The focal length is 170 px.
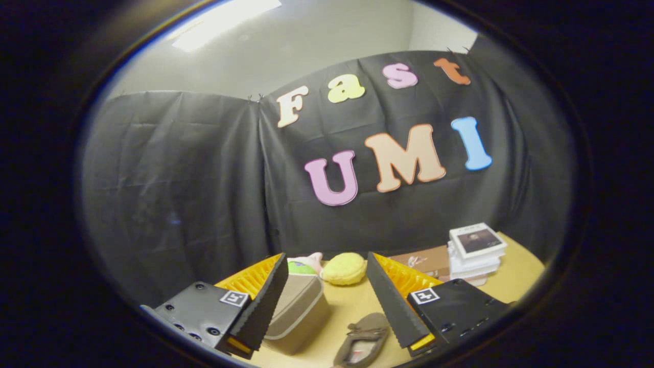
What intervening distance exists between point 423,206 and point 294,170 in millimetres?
782

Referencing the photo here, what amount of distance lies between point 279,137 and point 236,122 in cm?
35.2

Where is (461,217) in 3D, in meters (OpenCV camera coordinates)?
(0.650, 0.157, 0.643)

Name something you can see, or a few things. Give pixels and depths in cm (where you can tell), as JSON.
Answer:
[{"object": "storage box", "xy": [299, 312], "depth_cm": 26.3}, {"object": "green-and-pink soft toy", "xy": [302, 266], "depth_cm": 57.4}, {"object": "yellow plush toy", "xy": [345, 268], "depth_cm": 51.6}, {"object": "brown slipper-like shoe", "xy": [364, 340]}, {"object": "tan table", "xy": [516, 276]}]

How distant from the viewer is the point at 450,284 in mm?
62

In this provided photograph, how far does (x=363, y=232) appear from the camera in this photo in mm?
867

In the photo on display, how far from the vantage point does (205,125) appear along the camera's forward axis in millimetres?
743

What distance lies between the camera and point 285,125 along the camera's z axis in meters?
1.052

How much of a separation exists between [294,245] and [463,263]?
36.31 inches

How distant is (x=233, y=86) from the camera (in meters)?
1.083

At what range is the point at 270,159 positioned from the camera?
1.051 meters

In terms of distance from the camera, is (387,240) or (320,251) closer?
(387,240)

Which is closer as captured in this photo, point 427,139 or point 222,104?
point 427,139

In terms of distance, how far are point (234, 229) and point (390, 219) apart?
861mm

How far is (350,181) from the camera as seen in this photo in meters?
0.884

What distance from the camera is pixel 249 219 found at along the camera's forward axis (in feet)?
3.019

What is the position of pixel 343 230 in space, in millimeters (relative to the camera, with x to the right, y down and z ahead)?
(70, 258, 912)

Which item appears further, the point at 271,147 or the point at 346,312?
the point at 271,147
